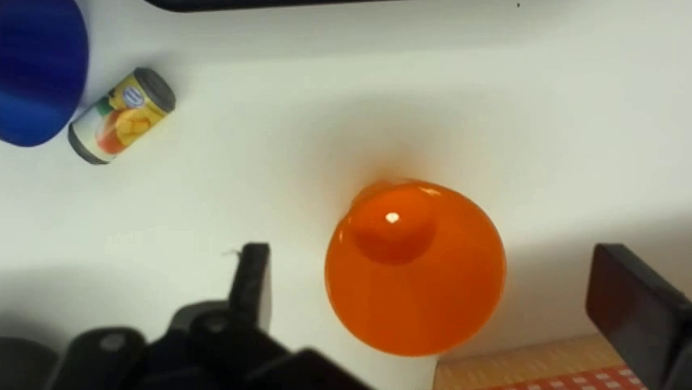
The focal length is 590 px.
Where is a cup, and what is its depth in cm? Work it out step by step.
Pixel: (415, 283)
Edges: (384, 352), (445, 188)
Span in pixels = √((445 - 384)² + (352 - 188)²) = 175 px
Real span ≈ 8.1 cm
Distance from the camera = focal length × real span / span in pixels = 590 × 8.1 / 175 = 27.3 cm
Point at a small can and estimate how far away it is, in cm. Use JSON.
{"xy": [121, 115], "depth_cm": 29.5}
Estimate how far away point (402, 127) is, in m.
0.32
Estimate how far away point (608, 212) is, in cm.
33.0
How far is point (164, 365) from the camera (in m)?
0.11
